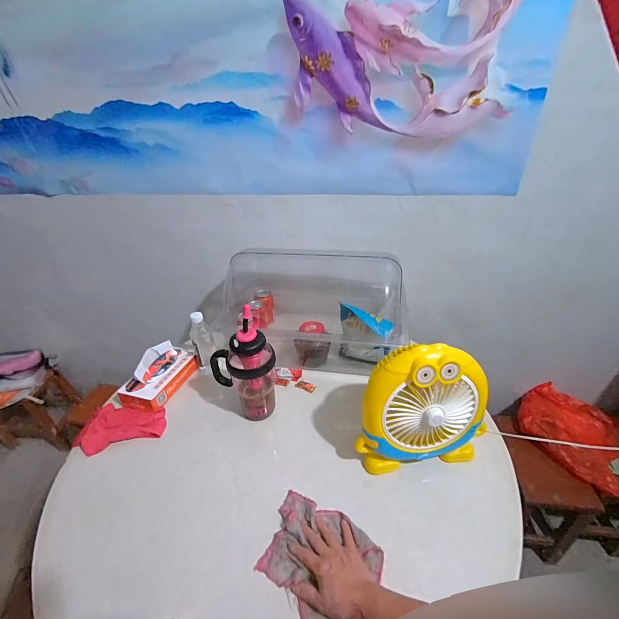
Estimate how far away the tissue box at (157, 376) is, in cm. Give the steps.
Opposite edges: (182, 348), (128, 407)
Physical size ≈ 22.2 cm
Size in the image = √((182 − 128)² + (407 − 348)²) = 80 px
Focal length ≈ 320 px
Distance = focal length × physical size ÷ size in the image = 320 × 22.2 ÷ 80 = 88.8 cm
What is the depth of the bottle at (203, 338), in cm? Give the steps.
Opposite edges: (192, 312), (211, 371)
Physical size ≈ 17.4 cm
Size in the image = √((211 − 192)² + (371 − 312)²) = 62 px
Distance = focal length × physical size ÷ size in the image = 320 × 17.4 ÷ 62 = 89.8 cm
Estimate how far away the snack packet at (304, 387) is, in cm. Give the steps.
Opposite edges: (297, 382), (314, 390)
Physical size ≈ 5.3 cm
Size in the image = √((314 − 297)² + (390 − 382)²) = 19 px
Distance = focal length × physical size ÷ size in the image = 320 × 5.3 ÷ 19 = 89.3 cm
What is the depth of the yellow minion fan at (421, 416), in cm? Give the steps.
Opposite edges: (361, 409), (487, 409)
Physical size ≈ 25.2 cm
Size in the image = 487 − 361 = 126 px
Distance = focal length × physical size ÷ size in the image = 320 × 25.2 ÷ 126 = 64.0 cm
